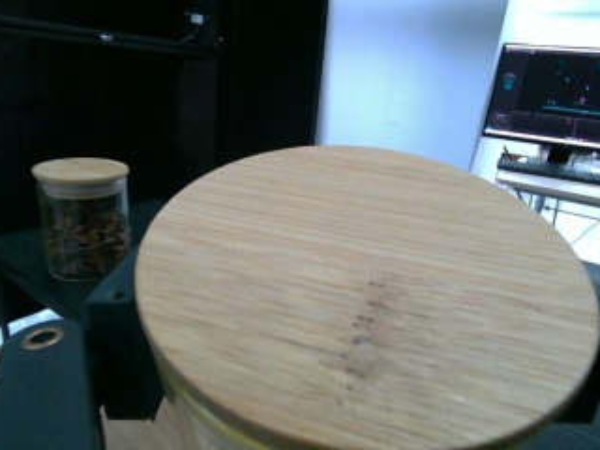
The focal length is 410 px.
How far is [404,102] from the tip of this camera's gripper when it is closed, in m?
1.756

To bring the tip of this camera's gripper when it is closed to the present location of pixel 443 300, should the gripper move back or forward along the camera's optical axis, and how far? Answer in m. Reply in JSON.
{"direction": "back", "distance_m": 0.047}

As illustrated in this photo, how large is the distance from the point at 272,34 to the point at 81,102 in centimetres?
78.3

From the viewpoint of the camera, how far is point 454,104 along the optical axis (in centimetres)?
164.4

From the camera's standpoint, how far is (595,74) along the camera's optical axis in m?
1.474

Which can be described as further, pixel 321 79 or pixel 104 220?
pixel 321 79

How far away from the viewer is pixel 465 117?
1.638 meters

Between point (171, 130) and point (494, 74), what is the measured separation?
4.164 feet

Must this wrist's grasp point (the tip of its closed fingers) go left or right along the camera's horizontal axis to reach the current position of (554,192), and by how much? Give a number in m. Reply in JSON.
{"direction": "right", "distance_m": 0.814}

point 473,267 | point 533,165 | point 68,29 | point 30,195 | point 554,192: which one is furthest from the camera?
point 533,165

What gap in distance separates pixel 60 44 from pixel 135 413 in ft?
4.438

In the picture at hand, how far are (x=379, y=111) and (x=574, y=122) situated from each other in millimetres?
739

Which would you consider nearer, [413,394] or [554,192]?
[413,394]

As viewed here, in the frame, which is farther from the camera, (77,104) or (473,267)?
(77,104)

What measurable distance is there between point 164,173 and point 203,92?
1.137ft

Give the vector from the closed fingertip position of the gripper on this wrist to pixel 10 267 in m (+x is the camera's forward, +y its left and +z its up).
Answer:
(0.222, 0.249, -0.029)

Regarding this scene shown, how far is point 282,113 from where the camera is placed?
5.669 feet

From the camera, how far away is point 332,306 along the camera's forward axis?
0.211 feet

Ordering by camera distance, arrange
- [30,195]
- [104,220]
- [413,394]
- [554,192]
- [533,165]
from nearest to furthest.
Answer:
[413,394] → [104,220] → [30,195] → [554,192] → [533,165]

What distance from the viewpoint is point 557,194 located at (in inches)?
51.78

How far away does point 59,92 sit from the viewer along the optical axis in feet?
3.862

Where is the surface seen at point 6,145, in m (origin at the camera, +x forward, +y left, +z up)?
(1.114, 0.817, 0.222)

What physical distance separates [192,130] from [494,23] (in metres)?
1.211

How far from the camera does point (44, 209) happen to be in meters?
0.305

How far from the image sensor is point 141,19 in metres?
1.293

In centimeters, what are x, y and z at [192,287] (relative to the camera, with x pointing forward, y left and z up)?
(6.7, 1.8, -1.0)

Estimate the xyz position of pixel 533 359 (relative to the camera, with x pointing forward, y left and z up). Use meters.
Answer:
(0.057, -0.033, -0.019)
